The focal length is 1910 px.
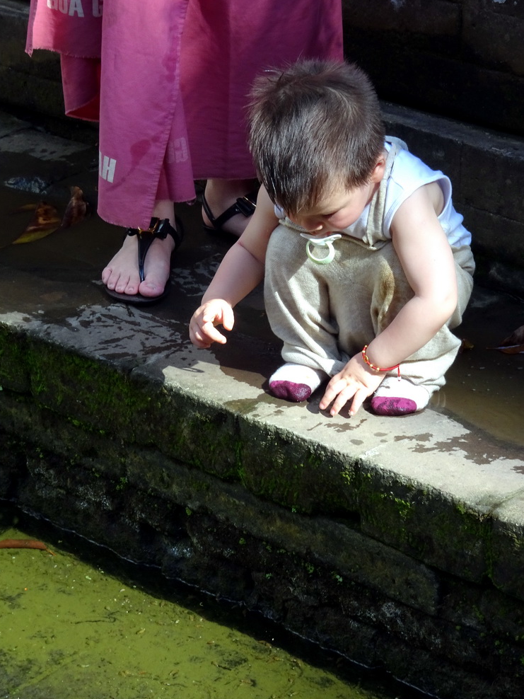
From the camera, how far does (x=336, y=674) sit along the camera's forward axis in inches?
153

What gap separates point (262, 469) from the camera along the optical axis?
3861 mm

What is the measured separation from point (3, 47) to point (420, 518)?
12.9 feet

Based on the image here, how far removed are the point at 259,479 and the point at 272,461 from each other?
0.12m

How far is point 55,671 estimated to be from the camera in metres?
3.89

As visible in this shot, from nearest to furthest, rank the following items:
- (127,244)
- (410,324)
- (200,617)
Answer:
(410,324) < (200,617) < (127,244)

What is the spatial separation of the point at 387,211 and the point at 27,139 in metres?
3.48

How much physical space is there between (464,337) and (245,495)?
0.72m

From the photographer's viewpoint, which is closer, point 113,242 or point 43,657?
point 43,657

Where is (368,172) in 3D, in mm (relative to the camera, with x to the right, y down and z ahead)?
(191, -315, 3416)

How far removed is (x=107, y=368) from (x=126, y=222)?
0.62 meters

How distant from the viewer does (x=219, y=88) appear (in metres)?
4.92

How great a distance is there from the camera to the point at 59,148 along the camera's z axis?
6.69 m

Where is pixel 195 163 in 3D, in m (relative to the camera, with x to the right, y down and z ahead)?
(-0.18, -0.50, 5.09)

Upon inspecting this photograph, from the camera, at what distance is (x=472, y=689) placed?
3.68 meters

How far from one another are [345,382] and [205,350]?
24.8 inches

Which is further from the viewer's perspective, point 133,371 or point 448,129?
point 448,129

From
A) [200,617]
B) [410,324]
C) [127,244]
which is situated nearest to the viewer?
[410,324]

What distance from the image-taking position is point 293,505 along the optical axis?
12.6 ft

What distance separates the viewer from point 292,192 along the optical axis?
3.29 m

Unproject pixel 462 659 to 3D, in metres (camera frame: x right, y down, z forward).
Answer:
(0.39, 0.59, 3.67)

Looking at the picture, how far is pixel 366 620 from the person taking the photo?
3920 millimetres
